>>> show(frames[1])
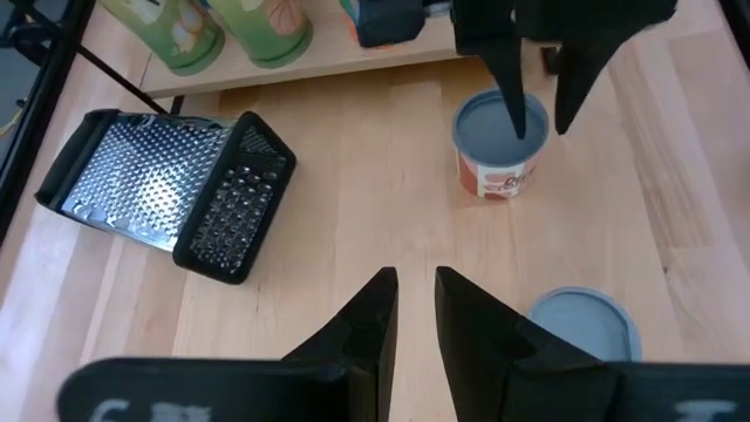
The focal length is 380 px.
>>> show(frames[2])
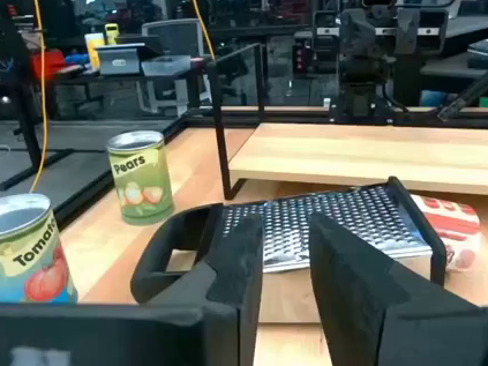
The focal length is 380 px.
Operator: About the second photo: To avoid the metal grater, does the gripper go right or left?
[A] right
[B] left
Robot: [B] left
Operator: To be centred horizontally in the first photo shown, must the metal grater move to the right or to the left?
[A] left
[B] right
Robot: [B] right
